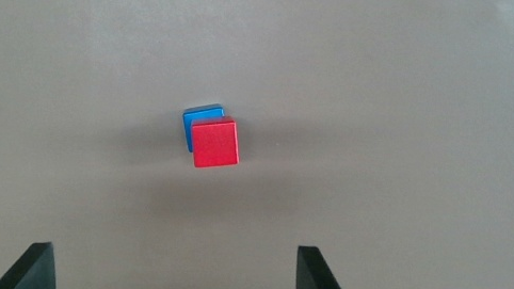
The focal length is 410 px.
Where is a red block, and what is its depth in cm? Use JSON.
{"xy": [214, 134], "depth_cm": 45.2}
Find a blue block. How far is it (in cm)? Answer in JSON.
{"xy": [205, 112], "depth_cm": 50.6}
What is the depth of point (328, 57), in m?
0.547
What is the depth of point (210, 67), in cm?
54.4
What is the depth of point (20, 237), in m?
0.562
